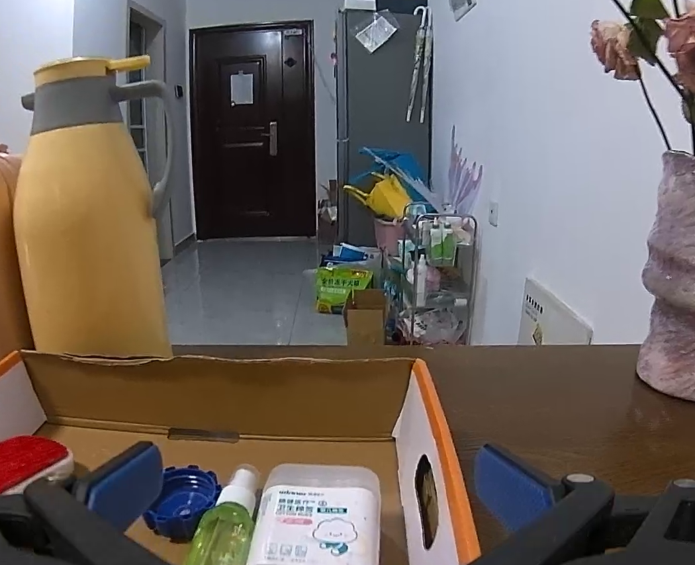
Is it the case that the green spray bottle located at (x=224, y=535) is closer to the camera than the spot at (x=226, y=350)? yes
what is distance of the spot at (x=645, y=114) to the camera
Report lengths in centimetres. 80.3 centimetres
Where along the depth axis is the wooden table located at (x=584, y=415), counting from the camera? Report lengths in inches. 15.7 inches
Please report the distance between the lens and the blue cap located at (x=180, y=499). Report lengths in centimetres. 26.3 centimetres
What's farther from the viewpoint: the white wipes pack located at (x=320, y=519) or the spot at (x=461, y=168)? the spot at (x=461, y=168)
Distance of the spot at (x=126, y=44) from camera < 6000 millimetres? yes
